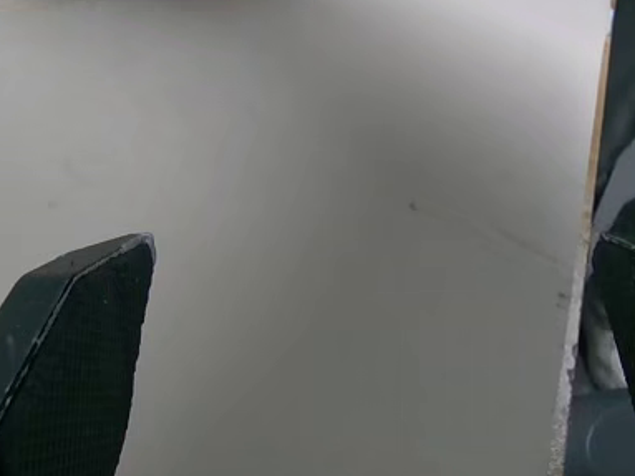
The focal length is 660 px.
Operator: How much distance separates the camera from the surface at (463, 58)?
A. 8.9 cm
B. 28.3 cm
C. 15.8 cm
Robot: B
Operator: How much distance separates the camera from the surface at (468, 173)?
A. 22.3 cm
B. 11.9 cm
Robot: A
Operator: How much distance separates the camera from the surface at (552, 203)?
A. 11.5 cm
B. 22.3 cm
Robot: B
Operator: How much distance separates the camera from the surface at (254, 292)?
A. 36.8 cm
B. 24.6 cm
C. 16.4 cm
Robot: C
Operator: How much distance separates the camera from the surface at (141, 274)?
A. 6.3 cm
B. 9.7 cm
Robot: B
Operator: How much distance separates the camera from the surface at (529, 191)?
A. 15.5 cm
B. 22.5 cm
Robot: B
